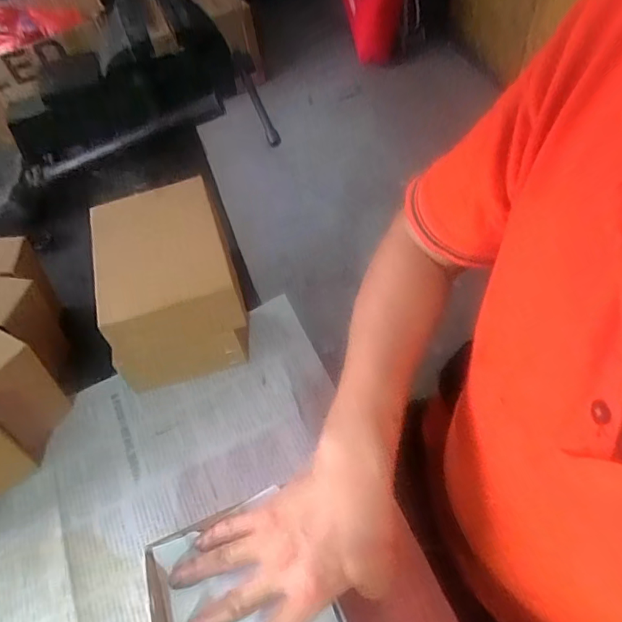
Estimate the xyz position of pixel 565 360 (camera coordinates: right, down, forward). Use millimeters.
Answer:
(128, 25, 246)

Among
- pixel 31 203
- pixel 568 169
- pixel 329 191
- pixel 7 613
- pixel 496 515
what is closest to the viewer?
pixel 568 169

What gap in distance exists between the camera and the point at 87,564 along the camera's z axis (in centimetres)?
39.8

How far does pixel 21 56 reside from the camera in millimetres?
1347

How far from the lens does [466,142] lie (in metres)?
0.354

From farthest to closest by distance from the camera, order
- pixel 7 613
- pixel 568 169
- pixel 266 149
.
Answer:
pixel 266 149, pixel 7 613, pixel 568 169

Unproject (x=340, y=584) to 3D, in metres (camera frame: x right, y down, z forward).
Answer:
(0.018, 0.172, 0.307)

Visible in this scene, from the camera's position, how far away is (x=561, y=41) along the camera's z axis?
0.255 metres

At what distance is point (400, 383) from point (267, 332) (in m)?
0.193

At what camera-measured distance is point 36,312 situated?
0.445m

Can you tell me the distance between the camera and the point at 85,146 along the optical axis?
67.5 centimetres

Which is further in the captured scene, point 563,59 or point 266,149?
point 266,149

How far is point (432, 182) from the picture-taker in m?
0.380

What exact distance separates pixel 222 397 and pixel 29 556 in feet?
0.665

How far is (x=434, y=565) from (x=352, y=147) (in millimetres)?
1711

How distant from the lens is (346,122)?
6.025 ft

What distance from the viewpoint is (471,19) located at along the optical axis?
2204 mm

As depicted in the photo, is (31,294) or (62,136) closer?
(31,294)

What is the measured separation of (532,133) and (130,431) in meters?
0.407

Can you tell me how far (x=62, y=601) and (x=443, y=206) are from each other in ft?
1.367

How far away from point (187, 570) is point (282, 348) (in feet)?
0.729

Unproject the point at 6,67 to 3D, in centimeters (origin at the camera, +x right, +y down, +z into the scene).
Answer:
(-85.5, -68.5, 137.3)

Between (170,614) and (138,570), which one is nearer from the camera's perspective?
(170,614)
